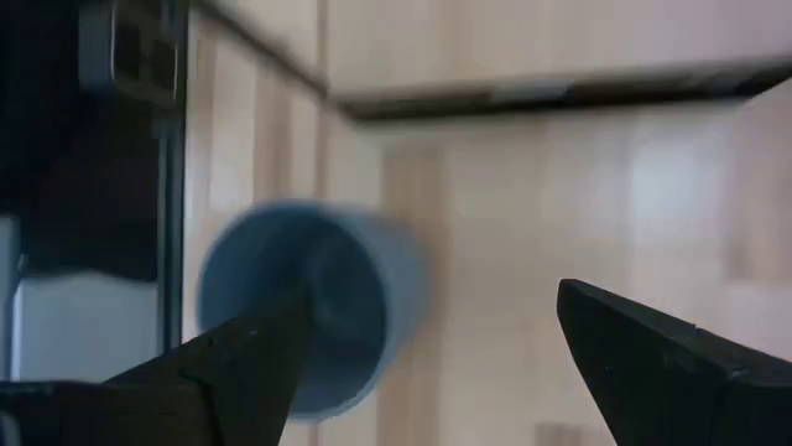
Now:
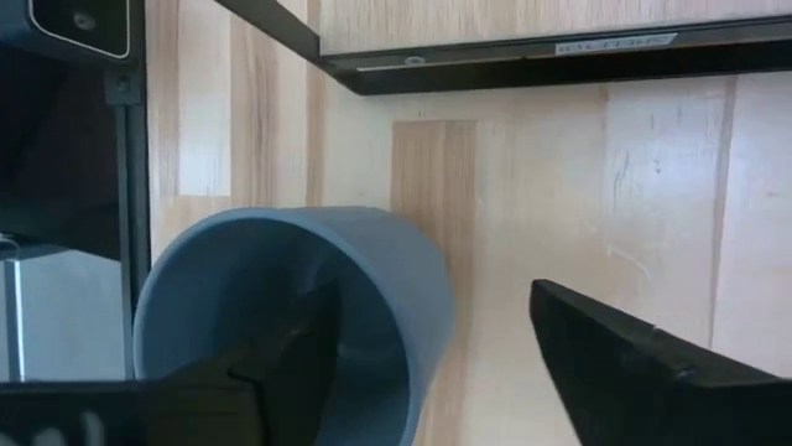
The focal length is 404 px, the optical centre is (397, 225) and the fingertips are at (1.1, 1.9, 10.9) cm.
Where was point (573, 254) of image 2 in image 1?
[523, 245]
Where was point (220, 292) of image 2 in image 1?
[253, 272]
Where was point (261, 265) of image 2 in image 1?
[282, 252]
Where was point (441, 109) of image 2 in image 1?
[418, 141]
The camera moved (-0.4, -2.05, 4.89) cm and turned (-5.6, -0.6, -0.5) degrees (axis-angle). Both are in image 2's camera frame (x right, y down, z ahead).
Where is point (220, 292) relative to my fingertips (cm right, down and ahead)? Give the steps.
Same point in image 1: (253, 272)
Lens distortion: small
Without the rotation = (253, 272) rotated by (5.6, 0.6, 0.5) degrees = (258, 231)
Shift in y = 231 − 292 = -61 px
Pixels from centre = 231 − 225 = 6 px
Depth = (focal length × move down − pixels from centre × move ahead) / shift = (404 × (-2.05) − 6 × 4.89) / (-61) = (-828.2 − 29.34) / (-61) = -857.54 / (-61) = 14.1 cm
Right of the camera = (x − centre x) × depth / focal length = (220 − 397) × 14.1 / 404 = -6.2 cm
Down from the camera = (y − centre y) × depth / focal length = (292 − 225) × 14.1 / 404 = 2.3 cm
Offset = (right, down, depth) − fingertips = (-6.2, 2.3, 14.1) − (1.1, 1.9, 10.9) = (-7.3, 0.4, 3.2) cm
Would closing now pinch that exact spot? no
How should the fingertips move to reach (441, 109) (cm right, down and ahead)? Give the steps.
Same point in image 1: (418, 141)
Lens distortion: small
Without the rotation = (418, 141) rotated by (5.6, 0.6, 0.5) degrees = (424, 99)
Shift in x = 424 − 441 = -17 px
Pixels from centre = 424 − 397 = 27 px
Depth = (focal length × move right − pixels from centre × move ahead) / shift = (404 × (-0.4) − 27 × 4.89) / (-17) = (-161.6 − 132.03) / (-17) = -293.63 / (-17) = 17.3 cm
Right of the camera = (x − centre x) × depth / focal length = (441 − 397) × 17.3 / 404 = 1.9 cm
Down from the camera = (y − centre y) × depth / focal length = (109 − 225) × 17.3 / 404 = -5.0 cm
Offset = (right, down, depth) − fingertips = (1.9, -5.0, 17.3) − (1.1, 1.9, 10.9) = (0.8, -6.9, 6.4) cm
Would closing now pinch that exact spot? no
